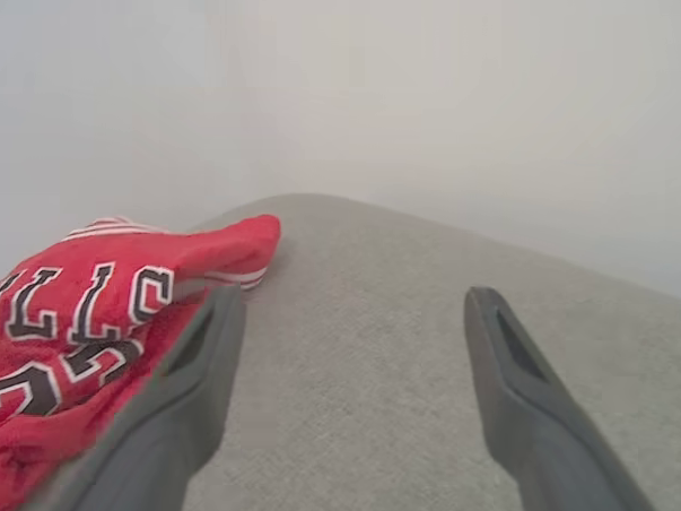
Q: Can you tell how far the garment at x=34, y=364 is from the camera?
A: Around 0.309 meters.
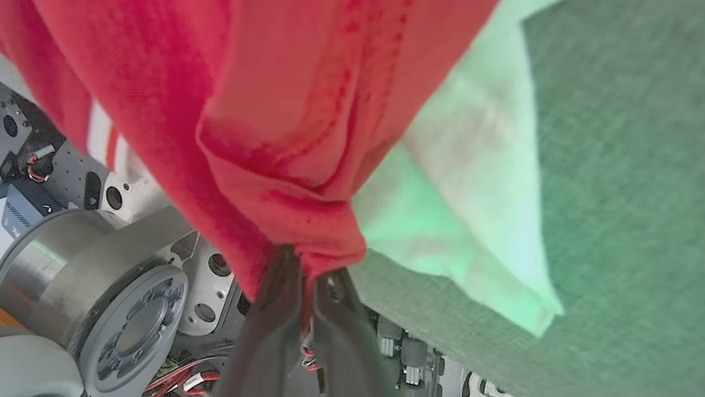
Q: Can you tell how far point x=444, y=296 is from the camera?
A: Around 0.108 meters.
